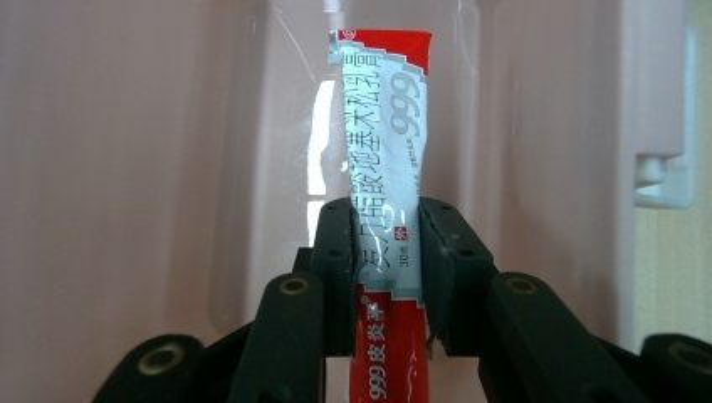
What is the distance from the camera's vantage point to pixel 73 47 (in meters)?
0.123

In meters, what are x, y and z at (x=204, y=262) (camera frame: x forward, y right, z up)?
(0.201, -0.084, -0.033)

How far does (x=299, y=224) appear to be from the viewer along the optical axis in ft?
0.676

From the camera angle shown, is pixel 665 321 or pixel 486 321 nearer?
pixel 486 321

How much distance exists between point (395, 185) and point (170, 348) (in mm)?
59

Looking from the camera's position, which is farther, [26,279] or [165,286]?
[165,286]

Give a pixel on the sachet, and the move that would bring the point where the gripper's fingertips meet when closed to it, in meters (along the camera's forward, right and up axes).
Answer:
(387, 151), offset (-0.022, -0.002, 0.020)

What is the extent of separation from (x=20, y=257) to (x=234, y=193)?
0.357ft

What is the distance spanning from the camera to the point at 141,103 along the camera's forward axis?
0.508ft

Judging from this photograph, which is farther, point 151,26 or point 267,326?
point 151,26

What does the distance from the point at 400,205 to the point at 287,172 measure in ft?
0.426

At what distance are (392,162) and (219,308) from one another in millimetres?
158

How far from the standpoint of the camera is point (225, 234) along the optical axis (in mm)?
210

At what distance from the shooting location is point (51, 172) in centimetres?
11.8

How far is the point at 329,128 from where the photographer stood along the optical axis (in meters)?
0.209

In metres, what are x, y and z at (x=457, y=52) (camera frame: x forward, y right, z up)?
(0.203, 0.057, 0.083)

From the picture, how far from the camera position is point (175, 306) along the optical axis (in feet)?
0.582

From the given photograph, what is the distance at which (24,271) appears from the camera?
0.365 feet
